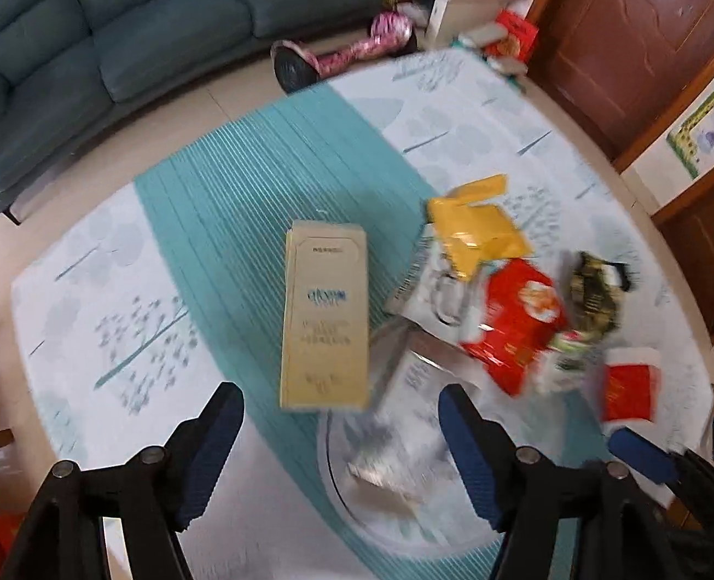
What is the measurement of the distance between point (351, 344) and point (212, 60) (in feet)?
4.21

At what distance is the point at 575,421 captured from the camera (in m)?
0.25

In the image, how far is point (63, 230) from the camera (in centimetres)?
84.2

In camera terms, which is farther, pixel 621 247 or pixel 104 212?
pixel 621 247

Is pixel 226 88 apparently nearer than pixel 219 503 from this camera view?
No

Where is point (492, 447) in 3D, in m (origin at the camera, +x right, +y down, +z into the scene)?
(0.039, 0.045, 0.084)

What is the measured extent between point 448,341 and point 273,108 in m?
0.29

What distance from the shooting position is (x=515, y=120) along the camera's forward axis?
14.05 inches

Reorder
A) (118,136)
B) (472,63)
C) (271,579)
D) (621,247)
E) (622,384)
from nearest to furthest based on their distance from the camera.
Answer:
(271,579) < (622,384) < (621,247) < (472,63) < (118,136)

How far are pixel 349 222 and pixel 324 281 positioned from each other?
0.268 ft

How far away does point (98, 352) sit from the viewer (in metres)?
0.22

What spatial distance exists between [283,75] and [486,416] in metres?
1.34

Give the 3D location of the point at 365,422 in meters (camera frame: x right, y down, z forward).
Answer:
(0.006, 0.095, 0.232)

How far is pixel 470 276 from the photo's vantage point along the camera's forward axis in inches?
10.18

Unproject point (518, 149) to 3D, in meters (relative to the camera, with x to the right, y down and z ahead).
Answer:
(0.191, -0.165, 0.339)

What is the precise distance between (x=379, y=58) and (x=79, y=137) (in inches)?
50.89

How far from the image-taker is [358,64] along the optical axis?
47.96 inches

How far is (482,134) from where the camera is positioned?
337 mm

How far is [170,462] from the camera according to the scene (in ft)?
0.24

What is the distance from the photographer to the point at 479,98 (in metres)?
0.36

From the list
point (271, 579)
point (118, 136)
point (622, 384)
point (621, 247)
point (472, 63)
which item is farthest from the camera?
point (118, 136)

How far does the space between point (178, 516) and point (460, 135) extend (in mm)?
385

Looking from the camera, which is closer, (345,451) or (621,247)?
(345,451)
